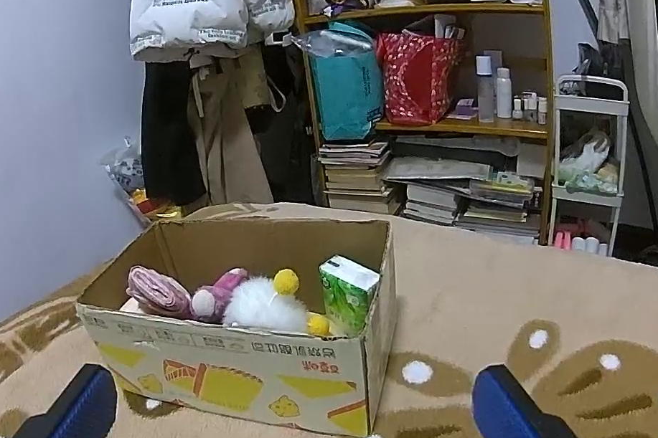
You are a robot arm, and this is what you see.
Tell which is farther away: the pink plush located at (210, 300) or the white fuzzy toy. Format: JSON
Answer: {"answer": "pink plush"}
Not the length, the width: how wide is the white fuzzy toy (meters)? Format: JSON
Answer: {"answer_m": 0.033}
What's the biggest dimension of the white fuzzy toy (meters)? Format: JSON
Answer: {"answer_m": 0.051}
